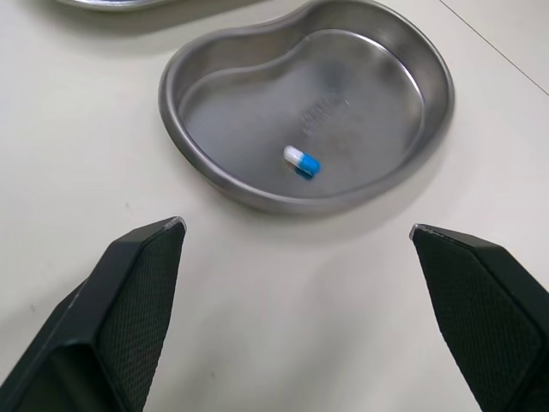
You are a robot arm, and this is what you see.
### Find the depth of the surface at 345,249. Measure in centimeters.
15.6 centimeters

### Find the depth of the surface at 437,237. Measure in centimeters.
8.9 centimeters

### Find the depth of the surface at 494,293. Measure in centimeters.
6.6 centimeters

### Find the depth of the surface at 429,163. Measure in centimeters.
19.4 centimeters

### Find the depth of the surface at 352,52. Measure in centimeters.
21.6 centimeters

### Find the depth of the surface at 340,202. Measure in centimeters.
14.4 centimeters

